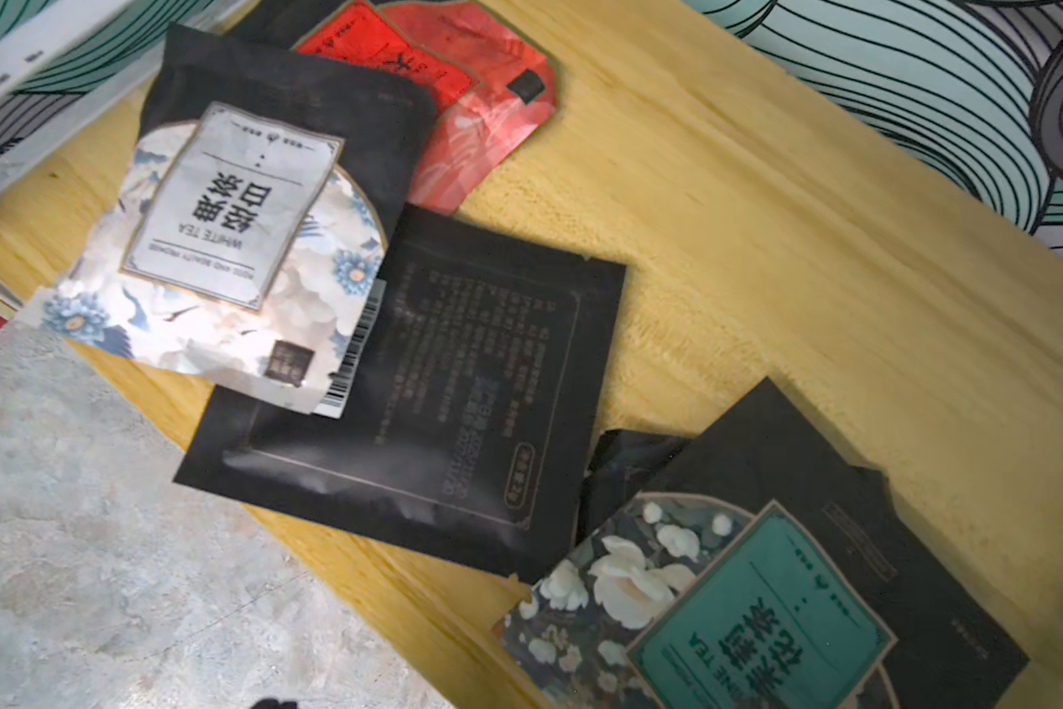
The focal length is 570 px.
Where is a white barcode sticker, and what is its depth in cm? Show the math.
Position in the image: (331, 406)
Opposite edges: (325, 416), (384, 290)
Apparent span = √((384 − 325)² + (416 − 290)²) = 139 px
Actual span ≈ 3.3 cm
Distance = focal length × actual span / apparent span = 570 × 3.3 / 139 = 13.5 cm
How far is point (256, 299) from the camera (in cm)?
13.5
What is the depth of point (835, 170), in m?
0.16
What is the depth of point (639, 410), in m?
0.14
